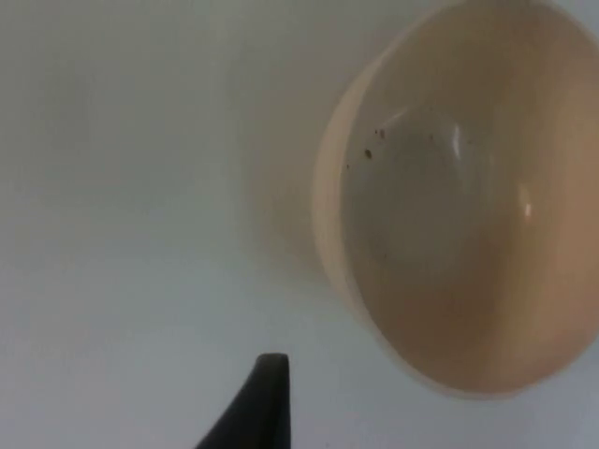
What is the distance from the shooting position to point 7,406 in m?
0.207

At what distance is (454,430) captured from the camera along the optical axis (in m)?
0.297

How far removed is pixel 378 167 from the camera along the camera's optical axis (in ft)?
0.874

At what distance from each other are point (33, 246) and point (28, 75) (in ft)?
0.198

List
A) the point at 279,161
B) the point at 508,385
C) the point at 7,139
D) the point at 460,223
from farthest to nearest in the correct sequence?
the point at 460,223, the point at 279,161, the point at 508,385, the point at 7,139

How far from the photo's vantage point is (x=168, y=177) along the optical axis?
226 mm

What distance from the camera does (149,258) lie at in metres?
0.225

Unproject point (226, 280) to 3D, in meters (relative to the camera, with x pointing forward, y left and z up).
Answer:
(0.239, 0.032, -0.019)

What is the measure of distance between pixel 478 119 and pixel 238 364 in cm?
15.9

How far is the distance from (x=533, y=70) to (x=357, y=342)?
0.465 feet

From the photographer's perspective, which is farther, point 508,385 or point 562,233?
point 562,233

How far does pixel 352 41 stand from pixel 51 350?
0.583 ft

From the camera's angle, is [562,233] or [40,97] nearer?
[40,97]

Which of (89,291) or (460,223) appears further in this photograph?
(460,223)

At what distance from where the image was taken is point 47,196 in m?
0.208

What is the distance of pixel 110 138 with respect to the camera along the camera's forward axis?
216 mm

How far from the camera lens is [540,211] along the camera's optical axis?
272mm

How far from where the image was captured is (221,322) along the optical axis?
239 millimetres

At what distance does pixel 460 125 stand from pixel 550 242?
2.73 inches

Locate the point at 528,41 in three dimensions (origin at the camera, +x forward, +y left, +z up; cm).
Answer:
(23.2, -9.0, 7.8)

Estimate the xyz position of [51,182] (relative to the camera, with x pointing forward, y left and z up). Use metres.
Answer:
(0.208, 0.091, 0.019)

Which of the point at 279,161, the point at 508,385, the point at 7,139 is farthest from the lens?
the point at 279,161

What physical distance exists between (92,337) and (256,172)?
0.091 m
